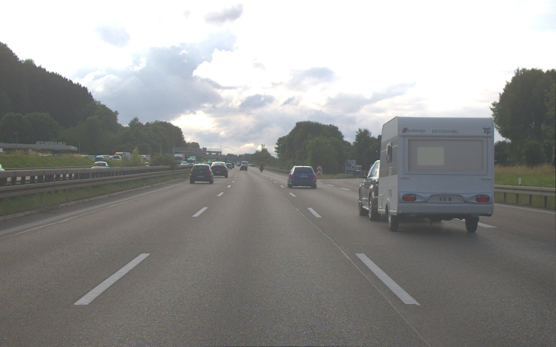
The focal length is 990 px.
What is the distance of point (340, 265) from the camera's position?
1479 cm

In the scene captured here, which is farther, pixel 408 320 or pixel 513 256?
pixel 513 256

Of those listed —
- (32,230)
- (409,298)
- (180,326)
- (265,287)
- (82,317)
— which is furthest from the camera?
(32,230)

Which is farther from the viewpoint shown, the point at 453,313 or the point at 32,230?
the point at 32,230

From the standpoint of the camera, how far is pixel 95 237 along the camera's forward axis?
19.8 metres

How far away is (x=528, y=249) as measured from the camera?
17.8 m

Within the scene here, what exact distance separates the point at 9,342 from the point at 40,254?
813 centimetres

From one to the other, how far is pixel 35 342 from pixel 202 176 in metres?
63.2

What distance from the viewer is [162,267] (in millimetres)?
14508

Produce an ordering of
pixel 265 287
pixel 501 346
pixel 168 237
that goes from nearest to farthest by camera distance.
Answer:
pixel 501 346
pixel 265 287
pixel 168 237

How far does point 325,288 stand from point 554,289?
9.15ft

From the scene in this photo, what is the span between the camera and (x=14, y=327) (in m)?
9.12

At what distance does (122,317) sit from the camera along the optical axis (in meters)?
9.84

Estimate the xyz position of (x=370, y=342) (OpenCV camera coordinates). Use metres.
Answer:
(0.81, 1.48, 8.54)

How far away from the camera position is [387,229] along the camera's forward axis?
2288 centimetres

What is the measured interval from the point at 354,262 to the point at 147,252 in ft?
12.1

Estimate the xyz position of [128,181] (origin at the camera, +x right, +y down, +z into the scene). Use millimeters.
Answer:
(-7913, 605, 53250)

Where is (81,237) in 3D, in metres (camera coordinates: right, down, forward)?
(-3.89, 1.34, 19.82)

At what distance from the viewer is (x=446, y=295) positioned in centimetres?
1144

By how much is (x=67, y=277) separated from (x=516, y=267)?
256 inches

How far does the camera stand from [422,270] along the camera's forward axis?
1425cm

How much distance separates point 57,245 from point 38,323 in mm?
8621

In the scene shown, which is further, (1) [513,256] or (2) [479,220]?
(2) [479,220]
